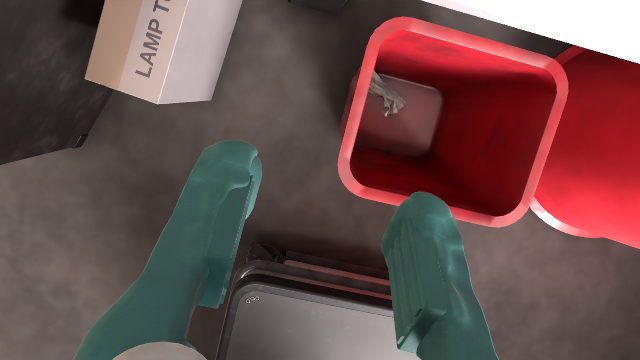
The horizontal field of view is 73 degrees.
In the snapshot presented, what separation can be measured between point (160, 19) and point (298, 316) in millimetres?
469

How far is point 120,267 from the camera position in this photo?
0.90 meters

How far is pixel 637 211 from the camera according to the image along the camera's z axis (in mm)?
651

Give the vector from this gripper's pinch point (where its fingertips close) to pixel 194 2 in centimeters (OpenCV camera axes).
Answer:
(-14.8, -21.4, 38.2)

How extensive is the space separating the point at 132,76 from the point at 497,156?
52.1cm

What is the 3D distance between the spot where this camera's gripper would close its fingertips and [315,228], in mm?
802

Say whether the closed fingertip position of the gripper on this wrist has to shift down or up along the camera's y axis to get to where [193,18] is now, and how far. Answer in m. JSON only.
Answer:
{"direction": "up", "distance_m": 0.202}

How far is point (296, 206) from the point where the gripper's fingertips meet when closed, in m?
0.79

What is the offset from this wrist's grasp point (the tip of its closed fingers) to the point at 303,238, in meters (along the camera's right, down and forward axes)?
(-0.037, 0.119, 0.798)

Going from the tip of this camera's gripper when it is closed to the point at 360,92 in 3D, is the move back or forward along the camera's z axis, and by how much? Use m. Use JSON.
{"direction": "forward", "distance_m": 0.421}

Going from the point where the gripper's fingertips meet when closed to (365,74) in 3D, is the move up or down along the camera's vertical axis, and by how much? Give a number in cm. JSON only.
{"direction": "up", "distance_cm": 13.8}

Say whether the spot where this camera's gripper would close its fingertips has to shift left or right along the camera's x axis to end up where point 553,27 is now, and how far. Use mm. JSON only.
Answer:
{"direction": "right", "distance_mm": 117}

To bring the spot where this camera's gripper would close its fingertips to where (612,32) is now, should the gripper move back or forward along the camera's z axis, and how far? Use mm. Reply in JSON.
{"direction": "forward", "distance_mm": 98}

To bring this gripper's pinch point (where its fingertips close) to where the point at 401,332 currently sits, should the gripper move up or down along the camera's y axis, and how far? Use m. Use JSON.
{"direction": "down", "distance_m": 0.028}

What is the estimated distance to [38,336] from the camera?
36.15 inches

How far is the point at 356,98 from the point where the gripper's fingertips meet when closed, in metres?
0.44

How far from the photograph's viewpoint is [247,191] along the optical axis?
103mm

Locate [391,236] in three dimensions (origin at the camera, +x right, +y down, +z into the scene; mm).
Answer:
(20, 16, 120)

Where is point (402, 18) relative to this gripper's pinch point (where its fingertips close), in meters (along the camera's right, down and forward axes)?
(0.100, -0.204, 0.407)

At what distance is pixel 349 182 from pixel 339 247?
392mm
